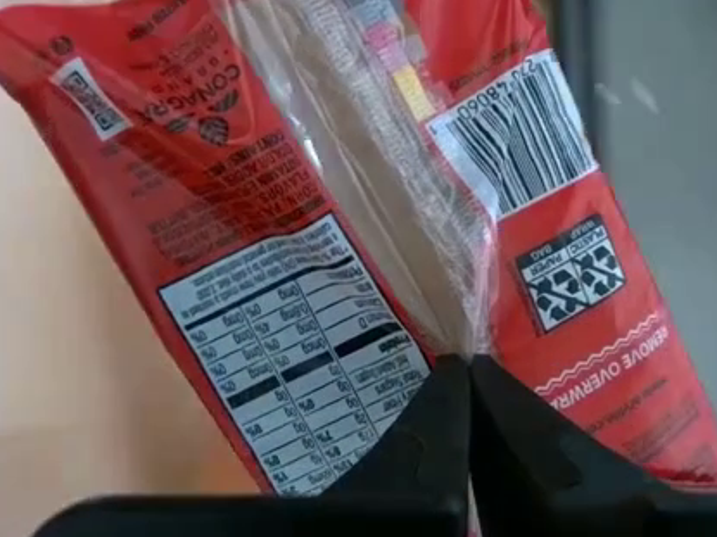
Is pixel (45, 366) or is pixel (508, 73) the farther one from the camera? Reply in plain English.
From the camera's viewpoint, the farther of pixel (45, 366) and pixel (508, 73) is pixel (45, 366).
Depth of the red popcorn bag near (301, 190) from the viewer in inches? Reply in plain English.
The distance between the lens and the red popcorn bag near (301, 190) is 4.4 inches.
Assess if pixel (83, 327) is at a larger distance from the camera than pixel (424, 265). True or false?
True
